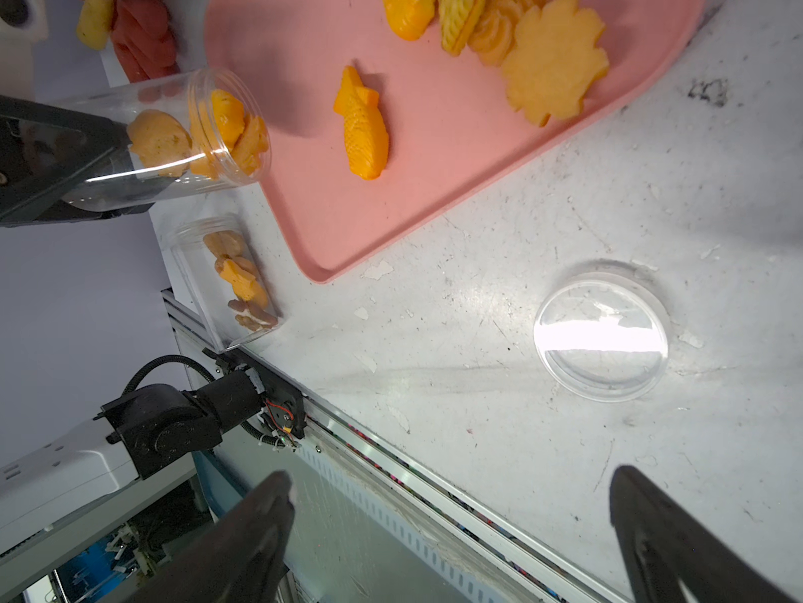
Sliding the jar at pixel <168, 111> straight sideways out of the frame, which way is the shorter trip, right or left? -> left
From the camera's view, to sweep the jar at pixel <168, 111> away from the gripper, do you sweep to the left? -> yes
